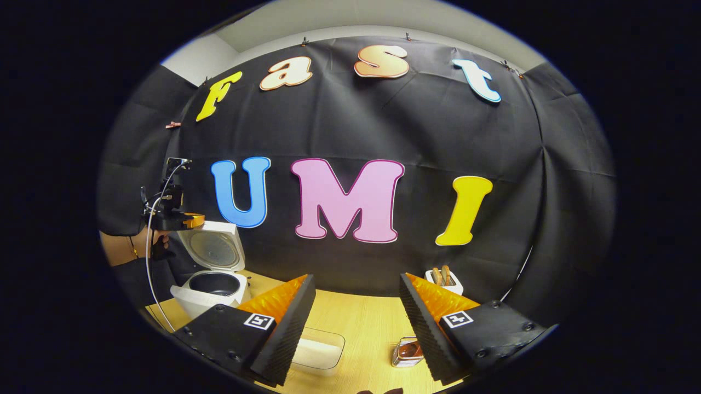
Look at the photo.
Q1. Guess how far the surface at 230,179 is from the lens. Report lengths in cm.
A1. Around 57.2 cm.

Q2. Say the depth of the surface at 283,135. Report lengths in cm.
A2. Around 52.9 cm.

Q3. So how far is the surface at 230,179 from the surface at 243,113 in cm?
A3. Around 31.4 cm.

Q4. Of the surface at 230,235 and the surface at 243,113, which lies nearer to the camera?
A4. The surface at 230,235.

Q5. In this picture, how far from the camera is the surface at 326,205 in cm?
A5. Around 56.4 cm.

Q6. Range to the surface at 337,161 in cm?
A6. Around 53.4 cm.

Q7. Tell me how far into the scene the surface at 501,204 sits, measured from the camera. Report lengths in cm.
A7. Around 47.9 cm.

